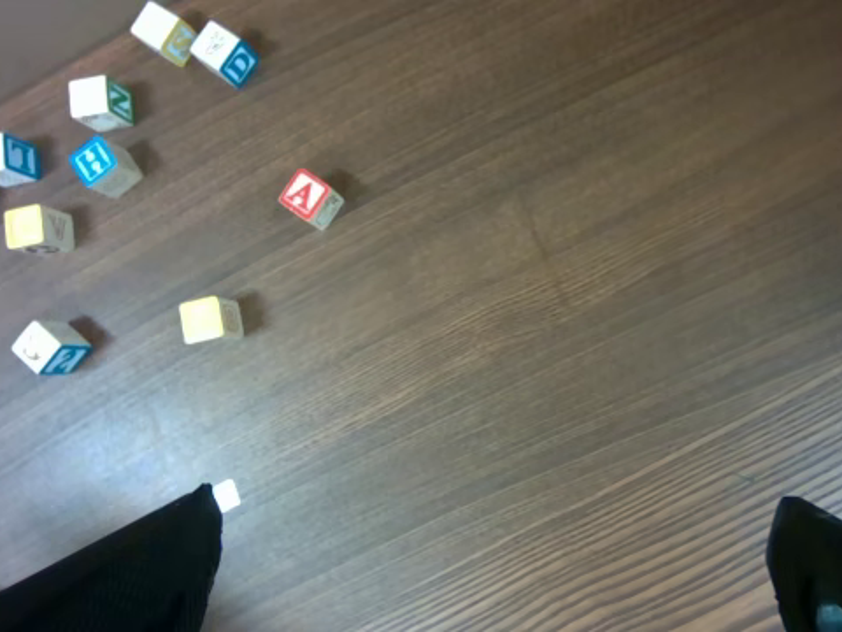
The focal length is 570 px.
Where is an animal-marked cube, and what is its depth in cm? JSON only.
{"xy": [221, 51], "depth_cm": 43.3}
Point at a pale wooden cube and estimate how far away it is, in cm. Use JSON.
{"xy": [37, 225], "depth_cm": 43.0}
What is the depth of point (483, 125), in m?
0.44
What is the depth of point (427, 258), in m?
0.43
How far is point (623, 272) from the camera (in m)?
0.42
